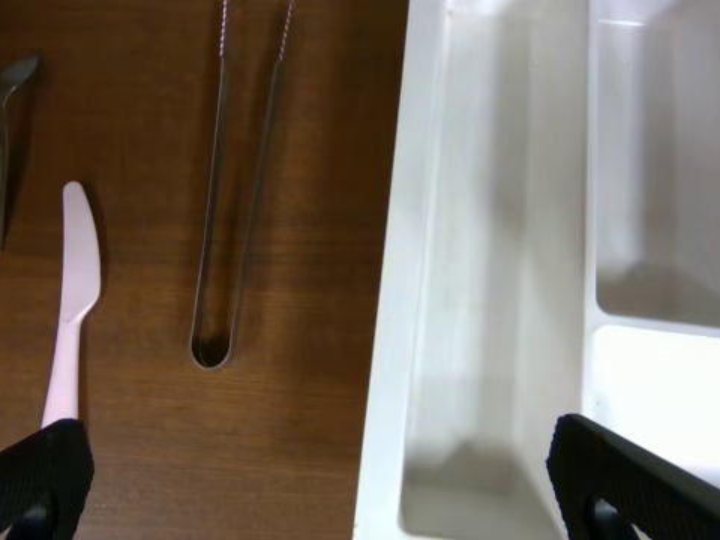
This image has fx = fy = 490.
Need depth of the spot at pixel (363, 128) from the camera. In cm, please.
29.0
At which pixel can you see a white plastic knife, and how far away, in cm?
(69, 314), 25.8 cm
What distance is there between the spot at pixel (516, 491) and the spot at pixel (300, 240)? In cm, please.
17.0
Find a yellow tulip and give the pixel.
can't see any yellow tulip
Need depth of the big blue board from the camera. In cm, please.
not visible
